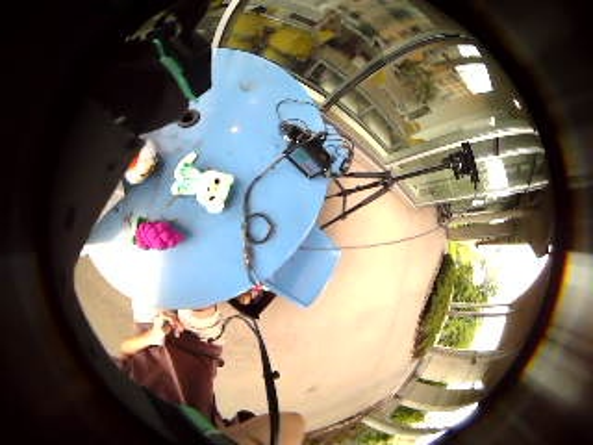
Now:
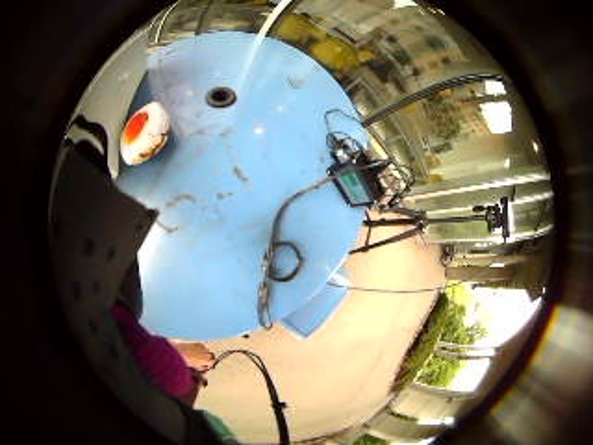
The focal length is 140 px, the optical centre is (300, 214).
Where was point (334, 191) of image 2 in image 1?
[292, 168]
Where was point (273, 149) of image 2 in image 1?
[235, 147]
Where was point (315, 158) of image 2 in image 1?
[271, 145]
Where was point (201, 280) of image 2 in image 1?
[199, 252]
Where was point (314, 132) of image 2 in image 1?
[267, 124]
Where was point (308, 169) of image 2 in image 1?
[265, 155]
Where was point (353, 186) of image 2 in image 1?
[304, 160]
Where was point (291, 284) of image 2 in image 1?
[269, 245]
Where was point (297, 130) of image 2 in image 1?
[252, 127]
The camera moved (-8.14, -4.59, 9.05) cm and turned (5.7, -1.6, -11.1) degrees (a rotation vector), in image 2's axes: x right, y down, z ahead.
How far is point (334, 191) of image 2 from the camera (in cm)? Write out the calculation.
Same point in image 1: (292, 168)
Lens distortion: small
Corrected for the turn = (292, 168) rotated by (-5.7, 1.6, 11.1) degrees = (303, 183)
Disparity in x = 303 − 334 = -31 px
Pixels from centre = 303 − 300 = 3 px
Depth = (focal length × move right − pixels from centre × move ahead) / disparity = (140 × (-8.14) − 3 × 9.05) / (-31) = (-1139.6 − 27.15) / (-31) = -1166.75 / (-31) = 37.6 cm
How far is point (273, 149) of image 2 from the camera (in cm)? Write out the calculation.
Same point in image 1: (235, 147)
Lens distortion: too large to triangulate
Estimated depth ≈ 29.3 cm
